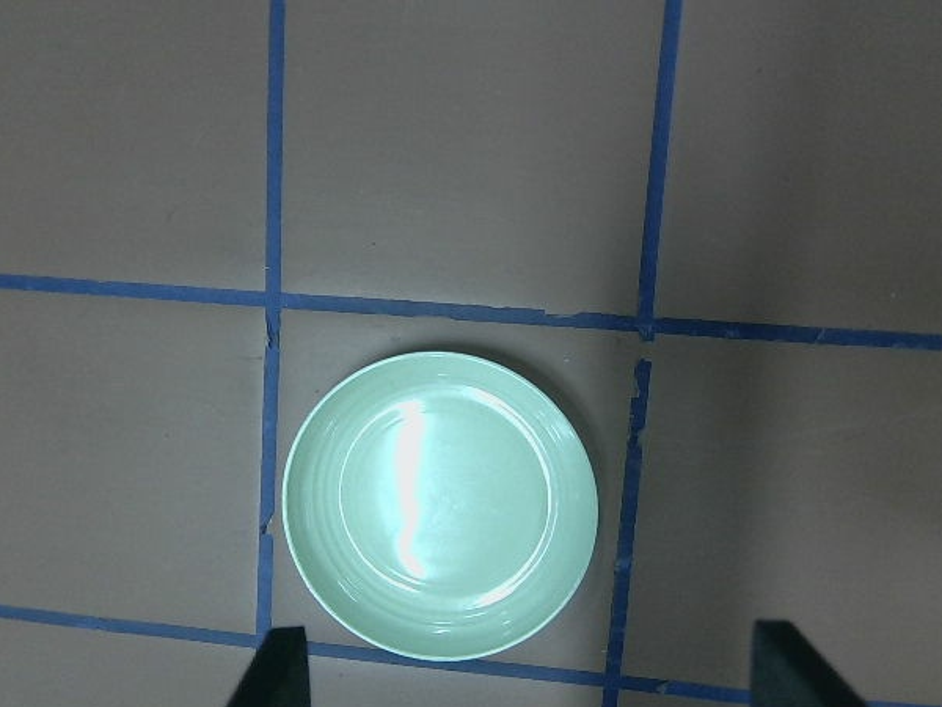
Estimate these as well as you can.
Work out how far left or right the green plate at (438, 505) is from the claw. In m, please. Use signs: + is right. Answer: -0.034
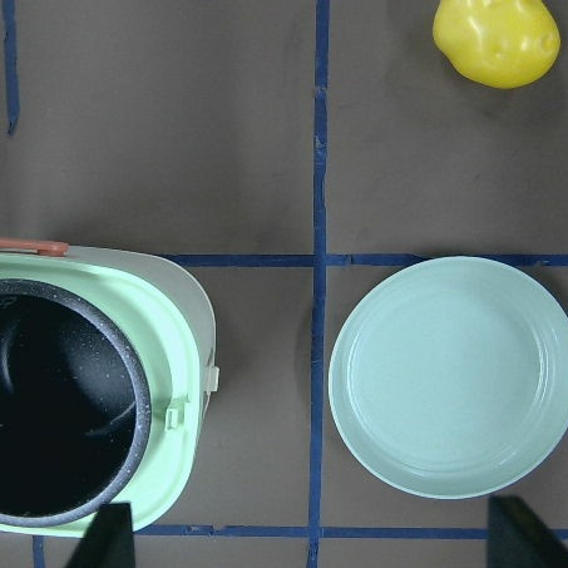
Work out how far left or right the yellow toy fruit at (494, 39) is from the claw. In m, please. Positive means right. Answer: 0.149
